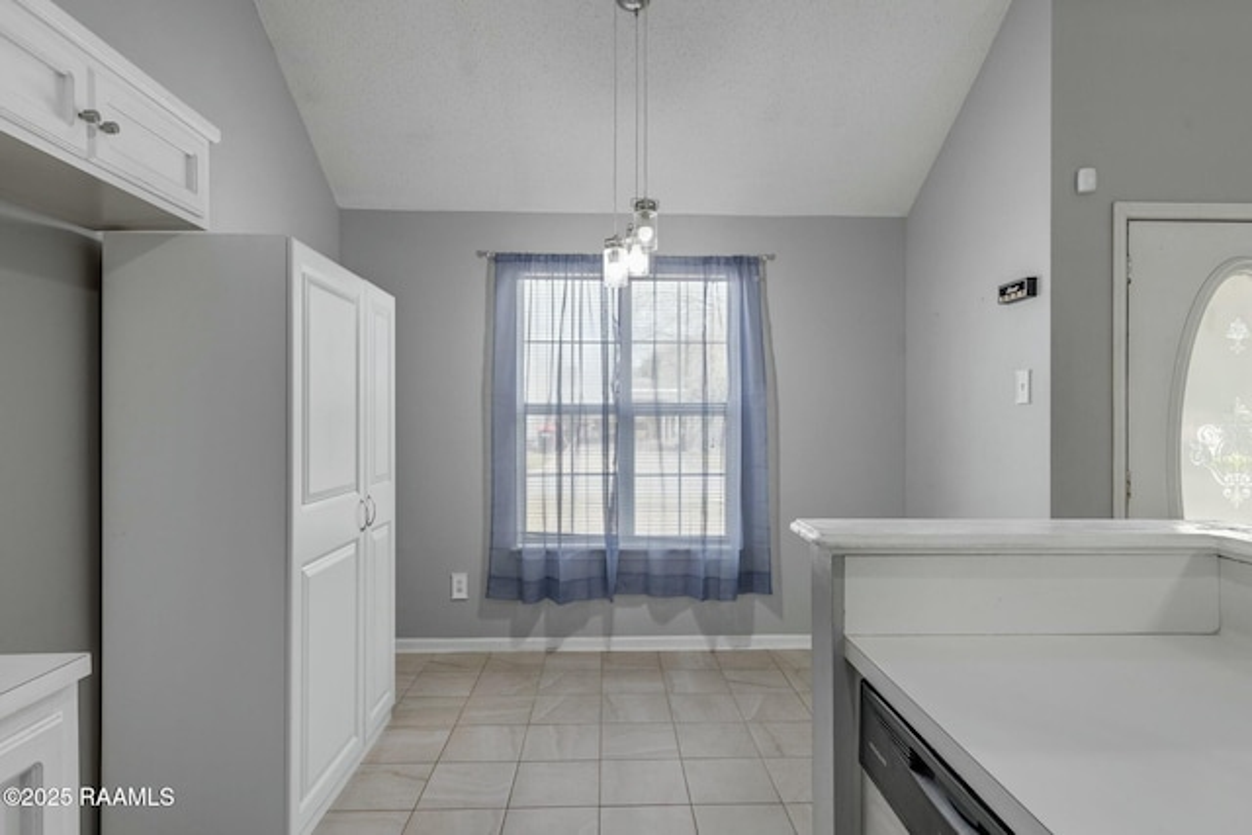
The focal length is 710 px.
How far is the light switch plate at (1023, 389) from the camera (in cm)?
271.9
